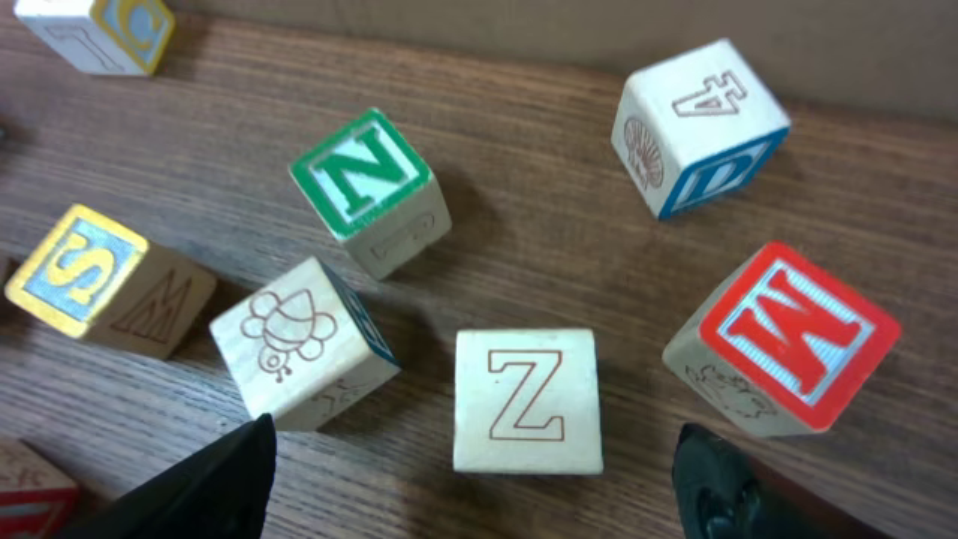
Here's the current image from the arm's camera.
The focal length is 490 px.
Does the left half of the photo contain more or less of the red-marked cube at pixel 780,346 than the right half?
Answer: less
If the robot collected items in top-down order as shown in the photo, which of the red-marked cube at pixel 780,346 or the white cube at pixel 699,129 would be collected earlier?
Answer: the white cube
